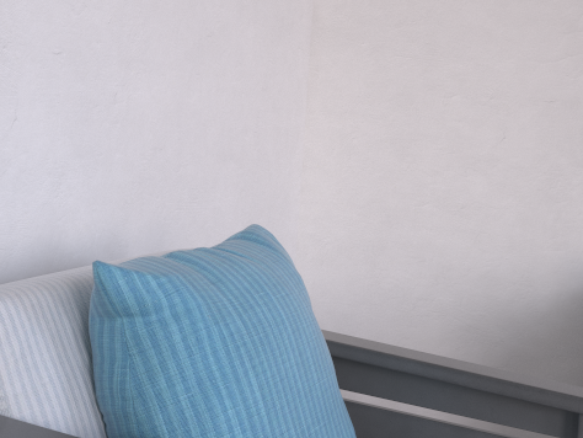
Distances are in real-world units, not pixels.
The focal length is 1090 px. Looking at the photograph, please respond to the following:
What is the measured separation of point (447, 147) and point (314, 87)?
415mm

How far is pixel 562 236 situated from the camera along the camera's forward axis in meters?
2.93

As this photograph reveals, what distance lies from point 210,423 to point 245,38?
141 cm

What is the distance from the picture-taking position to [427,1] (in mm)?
2983

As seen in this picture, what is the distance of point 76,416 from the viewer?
132 centimetres

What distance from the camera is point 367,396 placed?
313 cm

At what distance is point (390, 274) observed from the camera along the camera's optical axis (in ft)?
10.1

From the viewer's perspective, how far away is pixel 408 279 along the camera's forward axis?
306 cm

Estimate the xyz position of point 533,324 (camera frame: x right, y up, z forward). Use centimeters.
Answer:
(65, -28, 298)

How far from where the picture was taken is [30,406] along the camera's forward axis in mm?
1272

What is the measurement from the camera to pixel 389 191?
3.06m

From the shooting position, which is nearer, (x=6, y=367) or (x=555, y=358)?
(x=6, y=367)

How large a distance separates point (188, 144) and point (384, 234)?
3.09ft

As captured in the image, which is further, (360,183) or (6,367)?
(360,183)

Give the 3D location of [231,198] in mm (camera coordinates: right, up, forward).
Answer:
(-140, 49, 2576)

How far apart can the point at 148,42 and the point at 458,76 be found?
1189 millimetres

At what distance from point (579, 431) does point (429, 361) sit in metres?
0.25

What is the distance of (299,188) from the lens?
312 cm

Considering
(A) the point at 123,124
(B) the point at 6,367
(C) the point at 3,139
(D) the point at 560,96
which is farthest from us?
(D) the point at 560,96

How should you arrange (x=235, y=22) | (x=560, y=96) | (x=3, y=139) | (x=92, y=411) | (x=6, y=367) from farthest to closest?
(x=560, y=96) > (x=235, y=22) > (x=3, y=139) > (x=92, y=411) > (x=6, y=367)

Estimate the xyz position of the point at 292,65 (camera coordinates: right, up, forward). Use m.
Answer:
(0.00, 0.42, 2.94)

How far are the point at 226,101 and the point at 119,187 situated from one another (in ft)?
1.83
